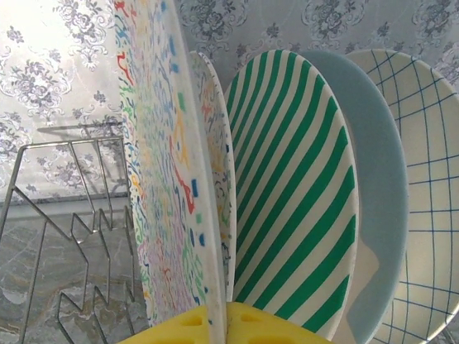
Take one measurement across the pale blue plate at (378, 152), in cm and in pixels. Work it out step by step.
True size: about 15.6 cm
Edges: (349, 60), (377, 328)
Apparent size = sqrt((377 - 349)^2 + (328 - 60)^2) = 269 px
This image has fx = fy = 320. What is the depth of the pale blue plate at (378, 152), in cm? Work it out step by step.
Distance from the camera = focal length * true size / apparent size = 320 * 15.6 / 269 = 18.6 cm
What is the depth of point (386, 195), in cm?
16.9
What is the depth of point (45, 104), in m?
0.331
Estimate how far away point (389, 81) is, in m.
0.233
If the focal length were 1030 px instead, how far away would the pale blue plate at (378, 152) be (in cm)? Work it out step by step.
Distance from the camera = focal length * true size / apparent size = 1030 * 15.6 / 269 = 59.7 cm
